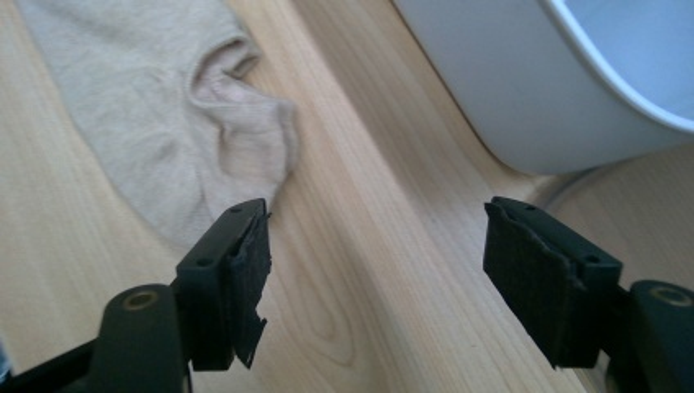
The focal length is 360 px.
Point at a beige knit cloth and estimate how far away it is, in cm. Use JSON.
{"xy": [189, 135], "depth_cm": 16.0}
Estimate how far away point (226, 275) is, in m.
0.070
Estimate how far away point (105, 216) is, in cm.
15.3
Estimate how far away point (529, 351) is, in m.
0.158
